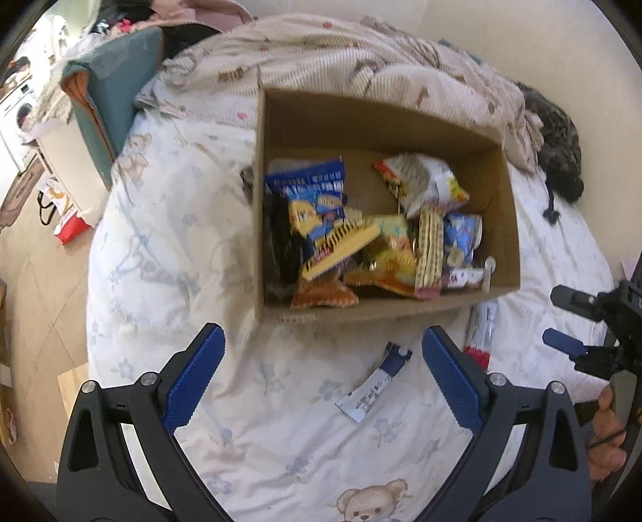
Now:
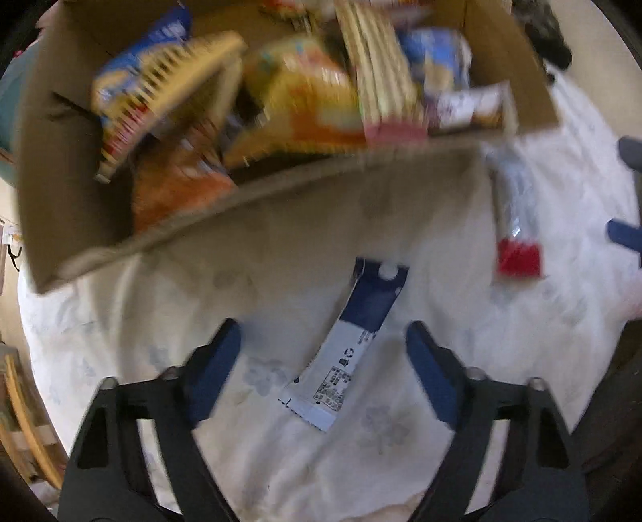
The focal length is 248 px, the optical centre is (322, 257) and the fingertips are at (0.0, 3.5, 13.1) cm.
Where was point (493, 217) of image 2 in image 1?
[465, 334]
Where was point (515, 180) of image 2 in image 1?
[485, 313]
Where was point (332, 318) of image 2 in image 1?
[372, 368]
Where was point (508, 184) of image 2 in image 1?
[480, 314]
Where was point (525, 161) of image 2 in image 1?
[497, 300]
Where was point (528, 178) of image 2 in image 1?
[494, 312]
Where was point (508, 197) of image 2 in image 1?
[478, 322]
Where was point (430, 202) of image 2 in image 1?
[431, 321]
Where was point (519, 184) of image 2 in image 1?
[487, 315]
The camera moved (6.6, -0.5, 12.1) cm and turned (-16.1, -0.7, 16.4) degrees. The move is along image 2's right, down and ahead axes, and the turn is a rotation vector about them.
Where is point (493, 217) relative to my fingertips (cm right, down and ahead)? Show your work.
Match in image 1: (465, 334)
Lens distortion: too large to triangulate
Depth ≈ 14.5 cm
Right of the camera ≈ 12.2 cm
Down from the camera ≈ -2.9 cm
From the fingertips = (right, down, depth) - fingertips = (12.2, -2.9, 14.5) - (0.0, 3.5, 13.1) = (12.2, -6.4, 1.4) cm
If I closed now, would that point be between the fingertips? no
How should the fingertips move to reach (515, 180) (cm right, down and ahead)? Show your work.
Match in image 1: (485, 313)
Lens distortion: large, but it has little effect on this depth
Without the rotation = (485, 313) rotated by (16.1, 0.7, -16.4) degrees = (489, 194)
Parallax in x = 489 - 515 = -26 px
Pixels from centre = 489 - 322 = 167 px
Depth = (focal length * move right - pixels from centre * move ahead) / parallax = (248 * 6.6 - 167 * 12.1) / (-26) = (1636.8 - 2020.7) / (-26) = -383.9 / (-26) = 14.8 cm
Right of the camera ≈ 15.6 cm
Down from the camera ≈ -6.2 cm
From the fingertips = (right, down, depth) - fingertips = (15.6, -6.2, 14.8) - (0.0, 3.5, 13.1) = (15.6, -9.7, 1.7) cm
If I closed now, would that point be between the fingertips? no
